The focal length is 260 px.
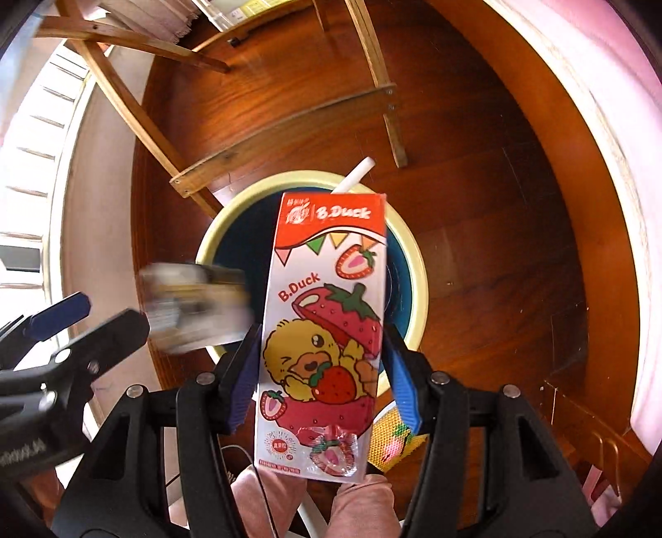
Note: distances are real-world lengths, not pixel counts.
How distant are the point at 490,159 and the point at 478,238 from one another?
0.177 meters

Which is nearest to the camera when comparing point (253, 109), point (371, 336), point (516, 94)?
point (371, 336)

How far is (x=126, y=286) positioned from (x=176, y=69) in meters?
0.927

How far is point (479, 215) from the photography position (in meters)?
0.436

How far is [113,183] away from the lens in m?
0.503

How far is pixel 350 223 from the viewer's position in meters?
0.111

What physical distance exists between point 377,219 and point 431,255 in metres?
0.394

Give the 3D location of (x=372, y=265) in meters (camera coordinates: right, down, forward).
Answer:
(0.019, 0.002, 0.104)

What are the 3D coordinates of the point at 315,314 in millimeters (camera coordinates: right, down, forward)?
(-5, 22, 101)

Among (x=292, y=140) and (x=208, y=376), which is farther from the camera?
(x=292, y=140)

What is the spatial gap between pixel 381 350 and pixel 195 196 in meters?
0.473

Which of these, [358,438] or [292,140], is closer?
[358,438]

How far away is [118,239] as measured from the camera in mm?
504

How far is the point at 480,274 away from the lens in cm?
43.2

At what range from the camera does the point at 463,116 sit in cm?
44.7

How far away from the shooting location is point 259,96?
600 mm

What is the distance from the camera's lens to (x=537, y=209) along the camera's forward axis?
39.6 centimetres
